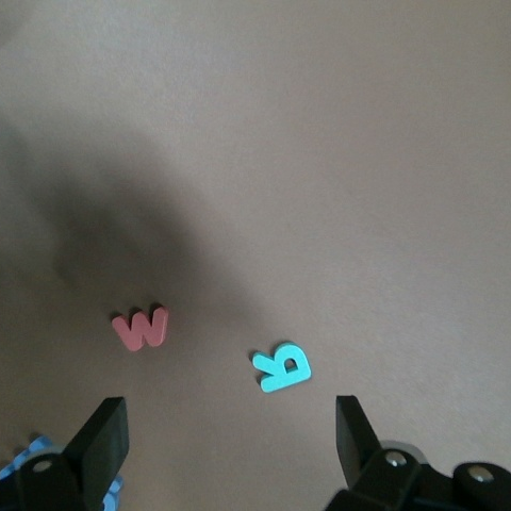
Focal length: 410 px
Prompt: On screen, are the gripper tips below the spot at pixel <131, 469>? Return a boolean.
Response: False.

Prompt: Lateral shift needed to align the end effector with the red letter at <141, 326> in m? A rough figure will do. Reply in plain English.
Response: I'd say 0.07 m to the left.

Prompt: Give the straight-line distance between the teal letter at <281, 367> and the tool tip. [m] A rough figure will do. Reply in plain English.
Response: Approximately 0.11 m.

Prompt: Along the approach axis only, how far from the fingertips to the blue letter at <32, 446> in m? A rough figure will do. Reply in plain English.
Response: That'd be 0.10 m.

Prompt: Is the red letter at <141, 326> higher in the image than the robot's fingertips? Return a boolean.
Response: True.

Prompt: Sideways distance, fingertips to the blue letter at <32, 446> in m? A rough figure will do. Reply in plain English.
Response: Should be 0.14 m to the left.

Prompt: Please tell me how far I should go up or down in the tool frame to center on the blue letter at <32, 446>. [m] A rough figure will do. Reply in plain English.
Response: Nudge it 0.08 m down.

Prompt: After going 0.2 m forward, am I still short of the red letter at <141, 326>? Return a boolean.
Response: False

